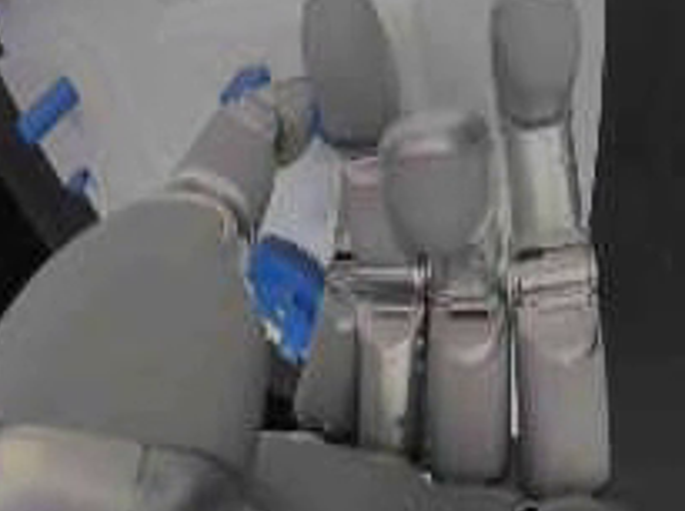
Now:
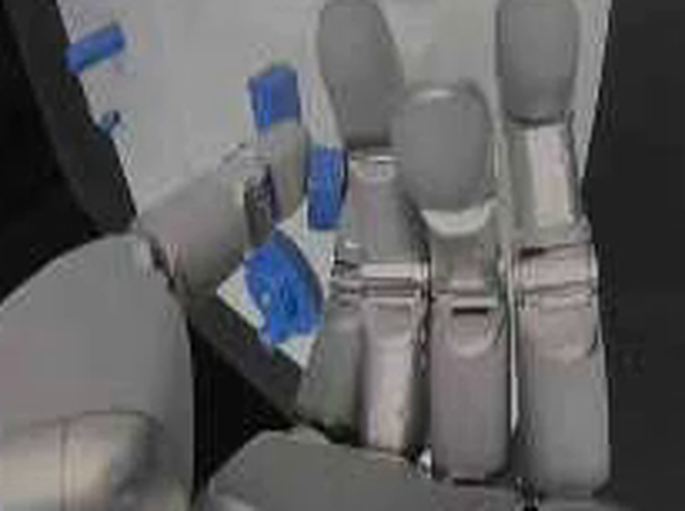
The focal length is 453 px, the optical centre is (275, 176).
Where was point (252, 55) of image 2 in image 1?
[217, 67]
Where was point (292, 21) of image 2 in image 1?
[256, 19]
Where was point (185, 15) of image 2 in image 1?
[135, 46]
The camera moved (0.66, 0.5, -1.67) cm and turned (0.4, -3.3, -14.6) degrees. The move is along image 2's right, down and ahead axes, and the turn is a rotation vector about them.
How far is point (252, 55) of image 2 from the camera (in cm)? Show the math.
In image 1: (217, 67)
Lens distortion: too large to triangulate
Depth by eye: about 20.1 cm
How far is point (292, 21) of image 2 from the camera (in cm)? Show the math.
In image 1: (256, 19)
Lens distortion: too large to triangulate
Depth by eye: about 17.4 cm
